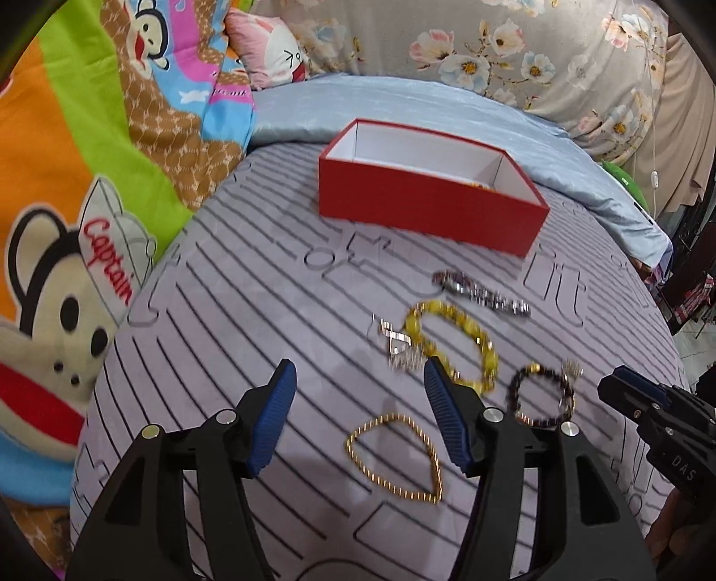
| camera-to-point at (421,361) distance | 176 millimeters |
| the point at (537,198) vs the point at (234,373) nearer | The point at (234,373) |
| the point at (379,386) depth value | 163 millimeters |
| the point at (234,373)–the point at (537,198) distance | 318 millimeters |
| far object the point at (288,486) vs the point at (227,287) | The point at (227,287) |
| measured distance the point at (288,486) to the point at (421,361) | 114 millimeters |
